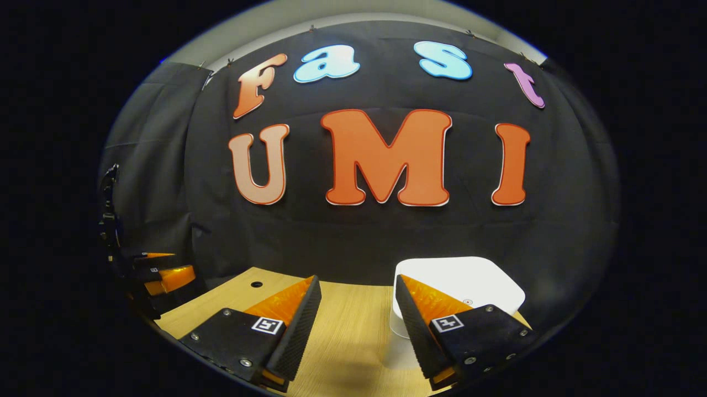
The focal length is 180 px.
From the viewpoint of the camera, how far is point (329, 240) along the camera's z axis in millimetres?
550

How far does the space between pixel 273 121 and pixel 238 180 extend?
275mm

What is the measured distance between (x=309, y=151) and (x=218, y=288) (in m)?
0.682

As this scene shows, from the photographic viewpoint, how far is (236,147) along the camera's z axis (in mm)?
504

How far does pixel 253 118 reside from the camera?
45.8 centimetres

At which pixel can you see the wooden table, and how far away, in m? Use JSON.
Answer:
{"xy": [353, 330], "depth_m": 0.360}

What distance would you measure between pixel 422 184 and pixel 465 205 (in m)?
0.148

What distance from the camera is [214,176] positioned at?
0.551 m

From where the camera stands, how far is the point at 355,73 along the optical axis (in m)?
0.366

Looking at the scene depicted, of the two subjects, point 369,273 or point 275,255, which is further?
point 275,255

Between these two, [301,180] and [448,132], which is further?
[301,180]

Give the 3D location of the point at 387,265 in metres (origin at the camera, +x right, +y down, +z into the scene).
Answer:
(0.104, 0.228, 0.543)

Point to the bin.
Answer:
(475,284)

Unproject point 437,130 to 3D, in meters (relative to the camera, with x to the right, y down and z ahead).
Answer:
(0.204, -0.210, 0.375)

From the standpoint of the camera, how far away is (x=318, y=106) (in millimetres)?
411

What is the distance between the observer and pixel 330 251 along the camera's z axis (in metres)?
0.567

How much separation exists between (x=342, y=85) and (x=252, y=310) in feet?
1.785

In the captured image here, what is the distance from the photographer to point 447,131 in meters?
0.372

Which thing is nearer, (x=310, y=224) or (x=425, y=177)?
(x=425, y=177)
